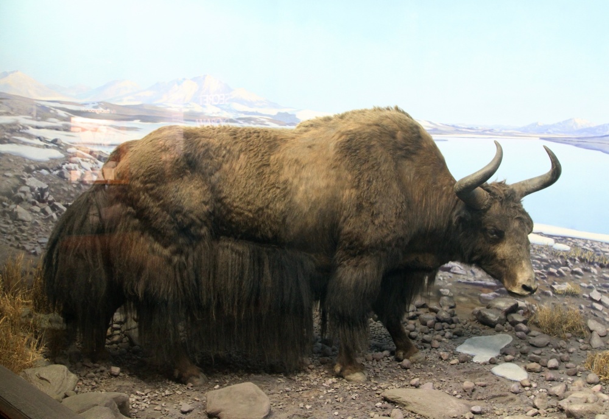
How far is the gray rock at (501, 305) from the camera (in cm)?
463.7
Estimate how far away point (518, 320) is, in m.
4.50
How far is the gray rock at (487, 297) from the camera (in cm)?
480.5
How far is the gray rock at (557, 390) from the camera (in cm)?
336.1
